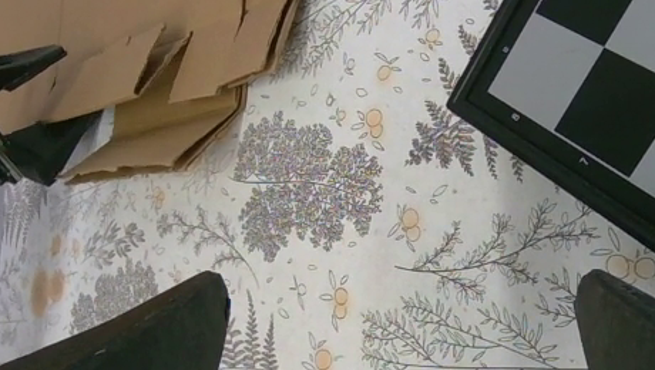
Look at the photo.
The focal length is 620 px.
Input: Can you tell if pixel <124, 308> is closer to the camera than pixel <510, 191>?
Output: No
Input: What is the distance between pixel <285, 366> and pixel <10, 262>, measured point to point (centimeters)?
Output: About 45.5 cm
Input: Judging by depth only, is pixel <352, 138> nearer to the viewer than pixel <131, 315>?
Output: No
Input: I'm wondering how far pixel <131, 315> is from pixel <333, 241>. [centimeters]
Output: About 22.3 cm
Input: How far away does pixel <285, 366> sit from the point where this was shot (centimeters)?
Output: About 35.4 cm
Input: Is it pixel <333, 241> or pixel <10, 262> that's closer to the camera?
Output: Pixel <333, 241>
Input: need distance pixel <352, 138> to pixel <510, 191>
[centimeters]
Output: About 10.3 cm
